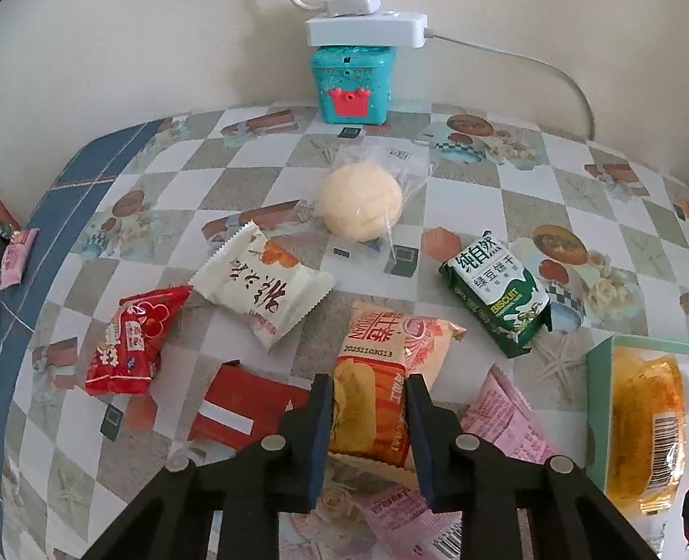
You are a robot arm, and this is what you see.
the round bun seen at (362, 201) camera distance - 20.0 cm
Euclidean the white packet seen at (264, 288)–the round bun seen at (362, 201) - 8.3 cm
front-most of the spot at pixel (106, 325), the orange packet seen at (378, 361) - the orange packet seen at (378, 361)
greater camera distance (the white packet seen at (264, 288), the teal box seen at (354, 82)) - the teal box
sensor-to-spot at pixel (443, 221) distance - 23.2 cm
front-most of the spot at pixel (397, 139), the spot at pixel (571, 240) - the spot at pixel (571, 240)
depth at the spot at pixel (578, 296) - 18.7 cm
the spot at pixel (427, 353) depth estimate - 14.0 cm
